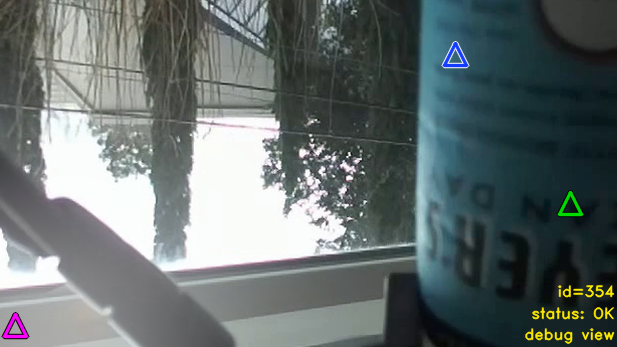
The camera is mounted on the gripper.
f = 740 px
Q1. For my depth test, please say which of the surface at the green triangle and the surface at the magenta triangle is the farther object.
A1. The surface at the magenta triangle is the more distant one.

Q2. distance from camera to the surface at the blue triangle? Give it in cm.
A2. Estimated at 11.7 cm.

